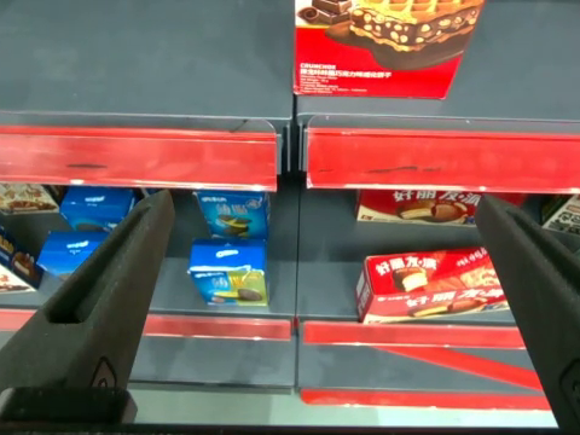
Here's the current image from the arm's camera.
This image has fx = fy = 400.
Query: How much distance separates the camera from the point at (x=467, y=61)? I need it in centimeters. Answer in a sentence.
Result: The camera sees the point at (x=467, y=61) at a depth of 24.7cm.
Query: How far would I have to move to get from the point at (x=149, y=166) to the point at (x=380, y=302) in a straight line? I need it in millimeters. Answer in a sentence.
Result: distance from the point at (x=149, y=166) to the point at (x=380, y=302) is roughly 338mm
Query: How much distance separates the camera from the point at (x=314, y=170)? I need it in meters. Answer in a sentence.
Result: The camera sees the point at (x=314, y=170) at a depth of 0.236m.
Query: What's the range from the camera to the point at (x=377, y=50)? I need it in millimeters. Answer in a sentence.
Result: The point at (x=377, y=50) has a depth from the camera of 203mm.
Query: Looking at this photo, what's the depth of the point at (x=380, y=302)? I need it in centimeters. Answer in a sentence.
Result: Relative to the camera, the point at (x=380, y=302) sits at a depth of 48.1cm.
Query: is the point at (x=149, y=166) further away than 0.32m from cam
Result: Nope.
